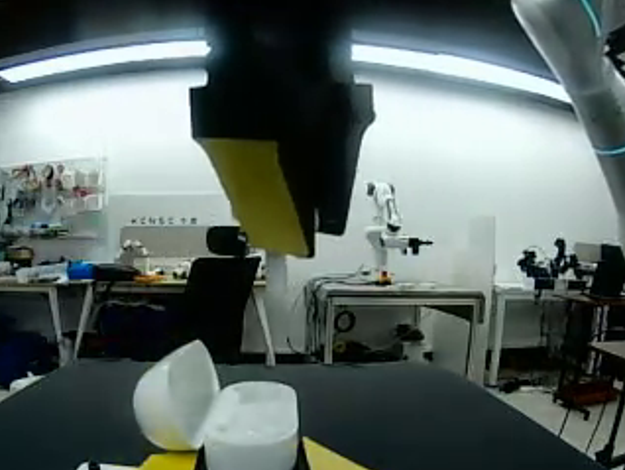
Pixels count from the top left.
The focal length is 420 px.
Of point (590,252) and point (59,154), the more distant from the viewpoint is point (590,252).
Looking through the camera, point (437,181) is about 11.0 ft away.
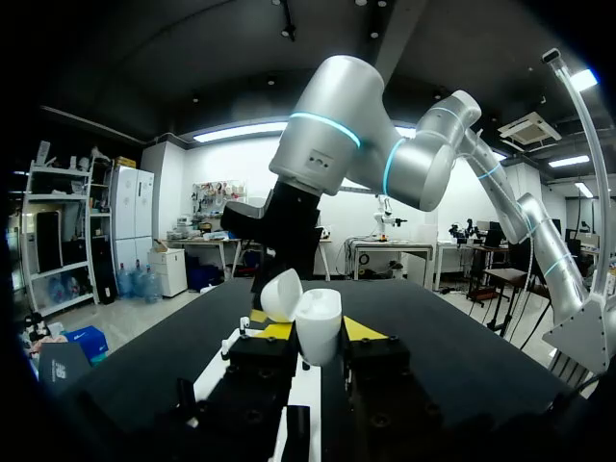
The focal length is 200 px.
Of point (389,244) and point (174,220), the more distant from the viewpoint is point (174,220).
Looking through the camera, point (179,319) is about 1.1 ft away.
